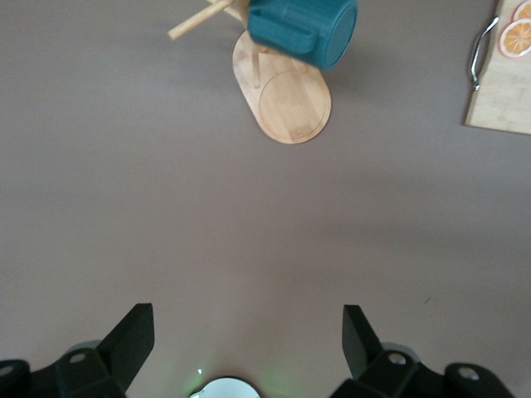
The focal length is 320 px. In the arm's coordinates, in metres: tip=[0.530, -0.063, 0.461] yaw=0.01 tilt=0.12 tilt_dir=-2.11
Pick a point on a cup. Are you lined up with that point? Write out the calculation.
Cup: pixel (302, 30)
Spot straight below the gripper: (277, 189)
Gap right in the image ≈ 0.037 m
Gap up in the image ≈ 0.202 m
Image right, in the arm's axes = (cos(yaw), sin(yaw)) = (cos(0.01), sin(0.01)) = (1.000, 0.010)
Image up, in the arm's axes = (-sin(yaw), cos(yaw)) = (-0.010, 1.000)
Move = gap right × image right + gap up × image up = 0.037 × (1.000, 0.010) + 0.202 × (-0.010, 1.000) = (0.035, 0.202) m
Target = tip + move = (0.530, -0.063) + (0.035, 0.202) = (0.565, 0.139) m
Length of the move = √(0.035² + 0.202²) = 0.205 m
Lined up (within 0.02 m)? 0.205 ≥ 0.02, so no
